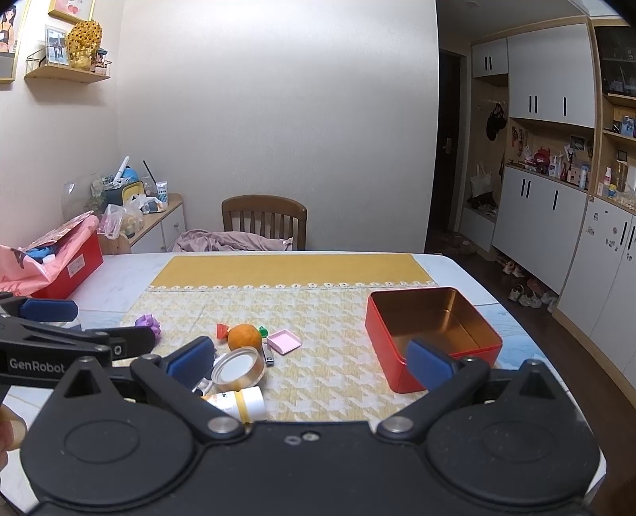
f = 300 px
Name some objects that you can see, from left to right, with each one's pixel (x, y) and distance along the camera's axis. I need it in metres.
1. red cardboard box: [89, 257], 0.675 m
2. purple toy: [148, 320], 0.439 m
3. orange fruit: [242, 335], 0.424 m
4. round tape roll: [242, 368], 0.377 m
5. wooden chair: [279, 213], 1.313 m
6. pink square tray: [284, 341], 0.478 m
7. red cardboard box: [443, 317], 0.536 m

